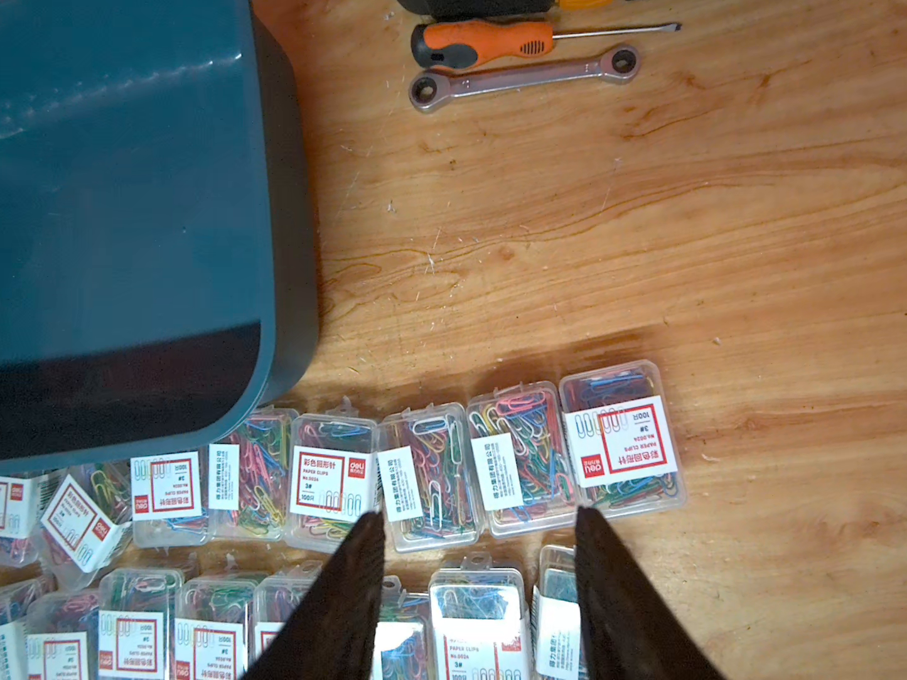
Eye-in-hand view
Looking down the gripper's axis, how far ahead of the tips is the wrench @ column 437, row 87?
Options: 0.432 meters | 0.224 meters
Answer:
0.224 meters
Side of the wrench with respect to the end effector: left or right?
Options: right | left
Answer:
left
By how much, and which way, is the screwdriver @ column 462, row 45 off to the side of the gripper?
Answer:
Left: 0.013 meters
Please estimate how far the screwdriver lies ahead of the gripper tips along its pointing axis.
Options: 0.068 meters | 0.217 meters | 0.121 meters
Answer:
0.217 meters
State the up/down offset of the wrench from the gripper's pointing line in the gripper's frame.
Options: up: 0.078 meters | down: 0.078 meters
Answer:
up: 0.078 meters
